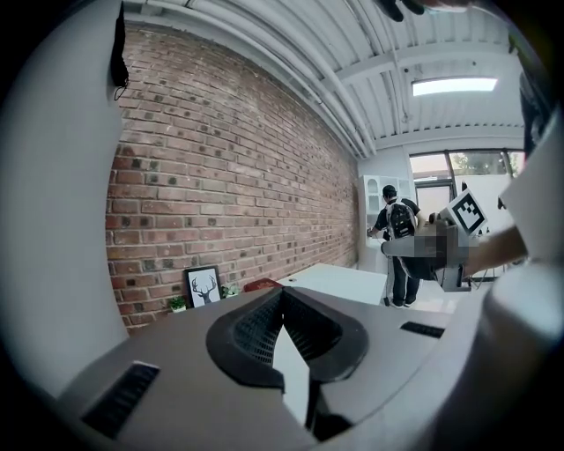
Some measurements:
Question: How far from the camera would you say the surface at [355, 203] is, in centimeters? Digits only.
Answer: 234.0

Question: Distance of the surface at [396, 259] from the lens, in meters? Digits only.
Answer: 1.422

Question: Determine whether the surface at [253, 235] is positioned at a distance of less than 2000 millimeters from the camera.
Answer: yes

